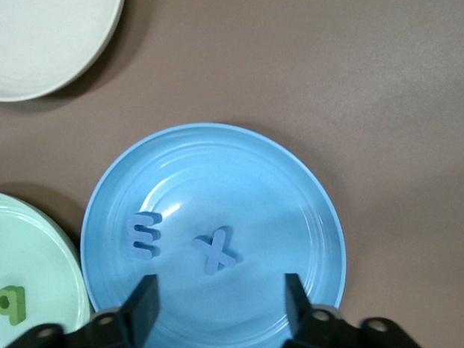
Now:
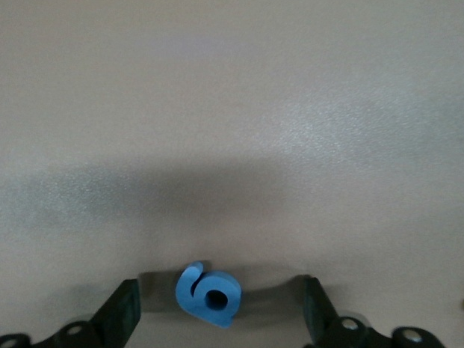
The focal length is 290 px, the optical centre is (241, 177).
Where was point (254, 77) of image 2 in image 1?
out of view
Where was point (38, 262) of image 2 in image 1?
[370, 12]
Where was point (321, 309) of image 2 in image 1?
on the gripper
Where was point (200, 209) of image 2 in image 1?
out of view
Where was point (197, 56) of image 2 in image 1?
out of view
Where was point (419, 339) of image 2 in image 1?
on the gripper
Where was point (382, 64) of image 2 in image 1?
out of view
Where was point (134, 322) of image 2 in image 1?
on the gripper
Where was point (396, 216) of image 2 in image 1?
out of view
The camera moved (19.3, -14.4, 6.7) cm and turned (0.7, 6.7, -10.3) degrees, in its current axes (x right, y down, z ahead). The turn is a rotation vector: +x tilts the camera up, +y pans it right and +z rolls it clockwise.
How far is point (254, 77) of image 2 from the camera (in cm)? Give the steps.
In image 1: out of view, so can't triangulate
Depth by eye ≈ 14.4 cm
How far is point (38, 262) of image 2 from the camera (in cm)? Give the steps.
In image 1: (370, 12)
Lens distortion: small
Corrected for the turn = (370, 12) rotated by (-0.7, -6.7, 10.3) degrees = (356, 46)
Shift in x = 356 - 38 = 318 px
Pixels from centre = 356 - 241 = 115 px
Depth = (focal length * move right - pixels from centre * move ahead) / shift = (290 * 19.3 - 115 * 6.7) / 318 = (5597 - 770.5) / 318 = 4826.5 / 318 = 15.2 cm
